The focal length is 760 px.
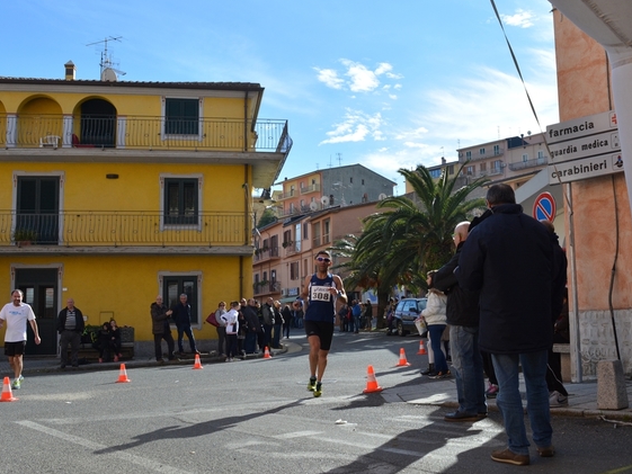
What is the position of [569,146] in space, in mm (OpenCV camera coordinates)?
(3481, -1239, 10247)

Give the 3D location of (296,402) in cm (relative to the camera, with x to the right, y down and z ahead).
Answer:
(-25, 218, 997)

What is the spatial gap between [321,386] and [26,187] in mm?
22743

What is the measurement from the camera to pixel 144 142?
31112 millimetres

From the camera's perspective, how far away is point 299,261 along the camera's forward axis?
251 ft

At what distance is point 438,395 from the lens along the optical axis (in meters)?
9.76

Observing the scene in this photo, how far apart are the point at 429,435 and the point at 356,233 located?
60549 millimetres

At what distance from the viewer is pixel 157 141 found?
3122cm

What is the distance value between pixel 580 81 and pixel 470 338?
5433 mm

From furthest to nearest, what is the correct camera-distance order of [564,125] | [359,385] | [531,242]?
1. [359,385]
2. [564,125]
3. [531,242]

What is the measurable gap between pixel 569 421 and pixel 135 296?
81.7ft

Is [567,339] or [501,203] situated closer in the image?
[501,203]

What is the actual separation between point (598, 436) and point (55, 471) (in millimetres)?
4299

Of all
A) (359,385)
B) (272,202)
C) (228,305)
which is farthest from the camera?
(272,202)

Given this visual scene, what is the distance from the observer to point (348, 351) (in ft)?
78.7

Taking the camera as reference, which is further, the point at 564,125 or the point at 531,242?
the point at 564,125

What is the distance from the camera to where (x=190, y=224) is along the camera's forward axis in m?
30.7

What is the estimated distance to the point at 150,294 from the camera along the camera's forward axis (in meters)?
30.2

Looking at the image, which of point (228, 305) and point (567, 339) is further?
point (228, 305)

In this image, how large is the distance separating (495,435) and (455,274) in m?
1.75

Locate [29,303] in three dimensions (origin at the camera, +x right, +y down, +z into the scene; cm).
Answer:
(-1086, 254, 2969)

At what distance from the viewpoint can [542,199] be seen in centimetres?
1009

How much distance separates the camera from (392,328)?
35881 mm
